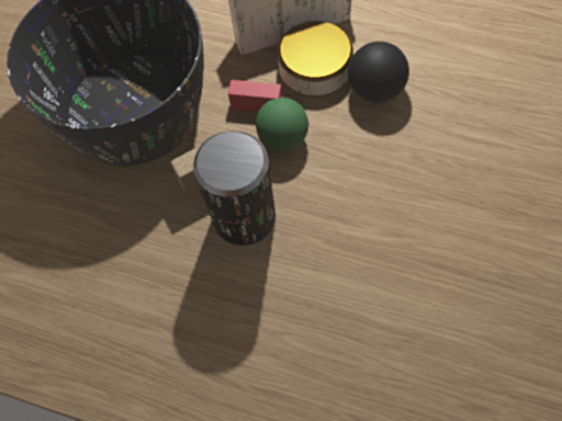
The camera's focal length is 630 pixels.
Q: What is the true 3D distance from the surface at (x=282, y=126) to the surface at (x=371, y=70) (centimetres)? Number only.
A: 11
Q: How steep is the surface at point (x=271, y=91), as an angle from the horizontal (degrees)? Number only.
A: 1
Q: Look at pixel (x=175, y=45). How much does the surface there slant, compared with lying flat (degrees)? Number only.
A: 75
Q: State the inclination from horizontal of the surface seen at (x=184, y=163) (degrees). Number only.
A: 0
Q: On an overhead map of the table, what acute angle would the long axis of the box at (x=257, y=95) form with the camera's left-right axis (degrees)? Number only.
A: 8
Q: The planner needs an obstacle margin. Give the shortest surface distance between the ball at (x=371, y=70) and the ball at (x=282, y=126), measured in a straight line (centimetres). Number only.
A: 6
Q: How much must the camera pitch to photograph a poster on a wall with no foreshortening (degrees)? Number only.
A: 65
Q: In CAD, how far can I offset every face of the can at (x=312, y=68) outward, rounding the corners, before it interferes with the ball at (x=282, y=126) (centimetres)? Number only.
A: 3
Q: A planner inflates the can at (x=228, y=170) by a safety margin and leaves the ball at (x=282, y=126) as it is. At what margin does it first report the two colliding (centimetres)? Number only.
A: 4
